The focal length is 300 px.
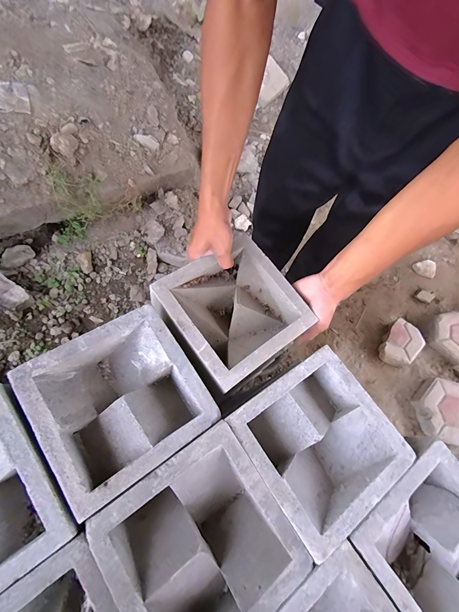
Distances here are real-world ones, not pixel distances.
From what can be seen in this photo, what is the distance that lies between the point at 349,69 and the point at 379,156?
13.0 cm

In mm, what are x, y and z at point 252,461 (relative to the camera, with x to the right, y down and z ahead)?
(30, 203, 397)

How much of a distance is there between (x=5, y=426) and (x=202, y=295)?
312mm

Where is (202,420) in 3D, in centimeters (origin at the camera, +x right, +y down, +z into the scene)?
(-3.7, 15.5, 41.1)

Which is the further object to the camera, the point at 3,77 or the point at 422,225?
the point at 3,77

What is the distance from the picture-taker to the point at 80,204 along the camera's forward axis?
3.025ft

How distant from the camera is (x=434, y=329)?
45.67 inches

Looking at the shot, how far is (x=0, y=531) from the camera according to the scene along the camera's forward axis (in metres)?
0.343

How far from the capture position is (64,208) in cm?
89.3

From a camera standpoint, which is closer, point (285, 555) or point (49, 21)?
point (285, 555)

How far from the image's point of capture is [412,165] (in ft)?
1.508

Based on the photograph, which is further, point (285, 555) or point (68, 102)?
point (68, 102)

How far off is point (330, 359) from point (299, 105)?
424 millimetres

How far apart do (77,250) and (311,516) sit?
3.247 feet

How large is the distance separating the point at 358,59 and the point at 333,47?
4.1 centimetres

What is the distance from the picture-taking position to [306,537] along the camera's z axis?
14.55 inches

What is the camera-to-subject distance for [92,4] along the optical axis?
1.177 m

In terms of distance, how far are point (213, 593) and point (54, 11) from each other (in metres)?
1.677

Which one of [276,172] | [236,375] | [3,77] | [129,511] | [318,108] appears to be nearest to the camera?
[129,511]

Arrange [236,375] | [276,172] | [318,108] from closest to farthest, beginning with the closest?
[236,375] → [318,108] → [276,172]

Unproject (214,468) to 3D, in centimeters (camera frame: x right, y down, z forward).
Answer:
(-2.0, 21.6, 40.4)

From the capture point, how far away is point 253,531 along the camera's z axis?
0.398 metres

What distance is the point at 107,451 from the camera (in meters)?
0.405
